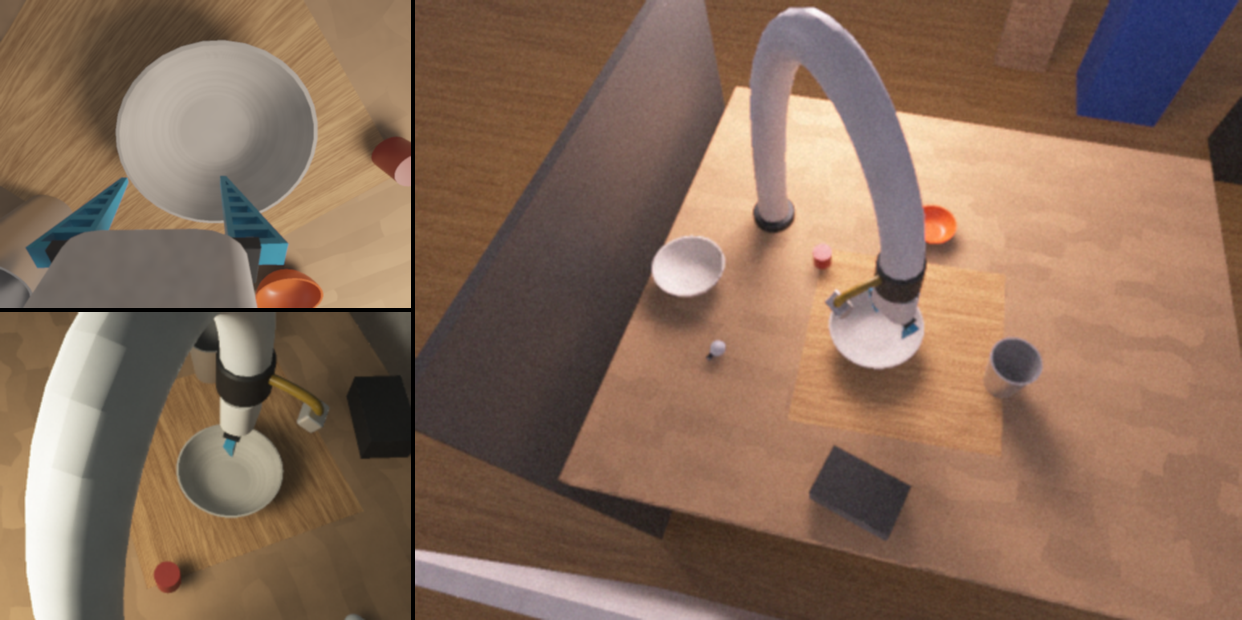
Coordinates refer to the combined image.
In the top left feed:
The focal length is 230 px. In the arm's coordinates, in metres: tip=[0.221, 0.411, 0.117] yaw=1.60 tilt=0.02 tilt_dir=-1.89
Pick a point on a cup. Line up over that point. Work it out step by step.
Cup: at (18, 237)
Going straight down, the gripper lands at: (185, 129)
Gap right in the image ≈ -0.161 m
Gap up in the image ≈ -0.084 m
Image right, in the arm's axes = (cos(yaw), sin(yaw)) = (cos(1.60), sin(1.60)) = (-0.029, 1.000)
Image up, in the arm's axes = (-sin(yaw), cos(yaw)) = (-1.000, -0.029)
Move = gap right · image right + gap up · image up = -0.161 · (-0.029, 1.000) + (-0.084) · (-1.000, -0.029) = (0.089, -0.159) m
New position = tip + move = (0.221, 0.411) + (0.089, -0.159) = (0.310, 0.252) m
Length of the move = √(0.089² + (-0.159)²) = 0.182 m
Already lined up (within 0.02 m)? 0.182 ≥ 0.02, so no
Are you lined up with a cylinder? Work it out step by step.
Cylinder: at (394, 159)
Going straight down, the gripper lands at: (185, 129)
Gap right in the image ≈ 0.205 m
Gap up in the image ≈ -0.023 m
Image right, in the arm's axes = (cos(yaw), sin(yaw)) = (cos(1.60), sin(1.60)) = (-0.029, 1.000)
Image up, in the arm's axes = (-sin(yaw), cos(yaw)) = (-1.000, -0.029)
Move = gap right · image right + gap up · image up = 0.205 · (-0.029, 1.000) + (-0.023) · (-1.000, -0.029) = (0.017, 0.206) m
New position = tip + move = (0.221, 0.411) + (0.017, 0.206) = (0.238, 0.617) m
Length of the move = √(0.017² + 0.206²) = 0.207 m
Lined up (within 0.02 m)? 0.207 ≥ 0.02, so no
